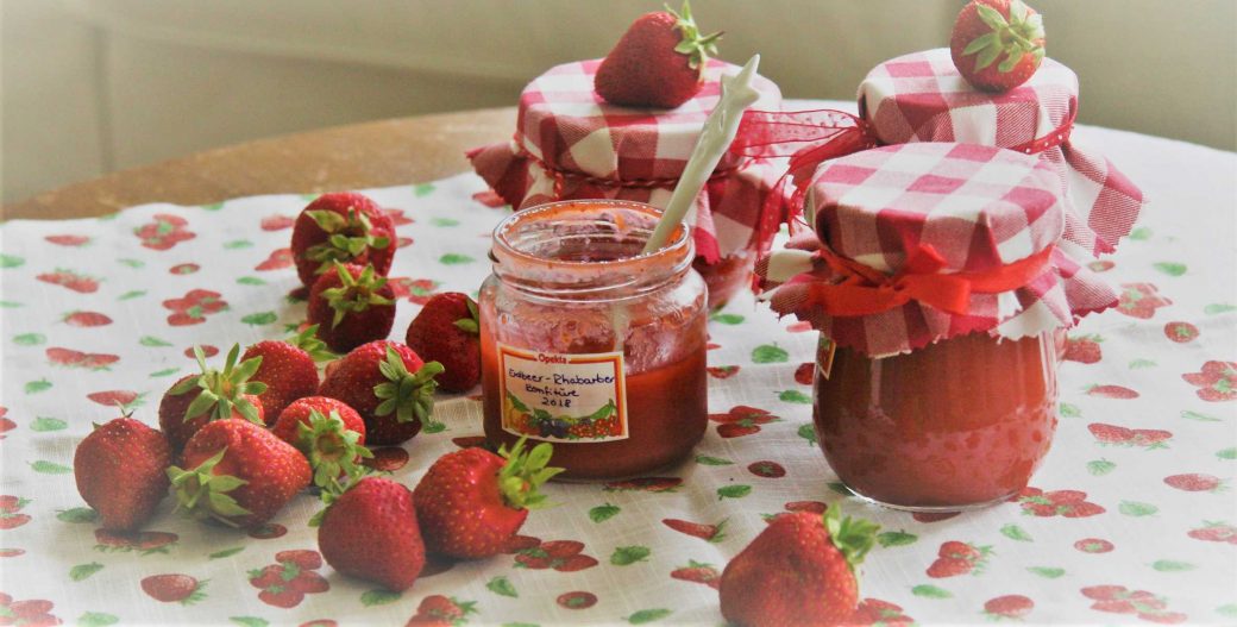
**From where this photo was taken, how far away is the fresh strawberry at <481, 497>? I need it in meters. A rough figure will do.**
0.69 meters

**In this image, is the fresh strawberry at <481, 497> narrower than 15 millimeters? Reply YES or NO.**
NO

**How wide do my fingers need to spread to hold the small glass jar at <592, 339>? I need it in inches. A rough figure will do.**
3 inches

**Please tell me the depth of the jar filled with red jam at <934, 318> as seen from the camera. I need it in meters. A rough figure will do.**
0.68 meters

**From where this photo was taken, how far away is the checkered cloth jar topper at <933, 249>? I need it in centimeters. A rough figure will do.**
67 centimeters

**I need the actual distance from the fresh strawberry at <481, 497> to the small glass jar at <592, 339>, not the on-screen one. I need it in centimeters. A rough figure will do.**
7 centimeters

